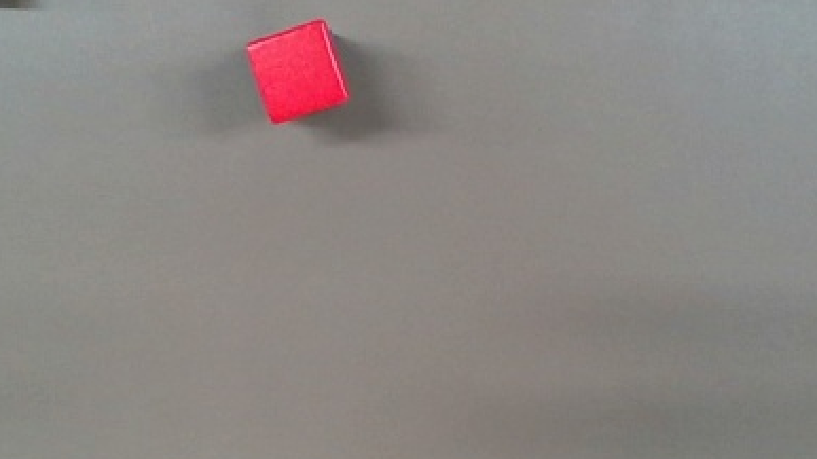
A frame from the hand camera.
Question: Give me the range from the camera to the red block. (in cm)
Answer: 48.8cm.

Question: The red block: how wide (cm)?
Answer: 5.0cm.

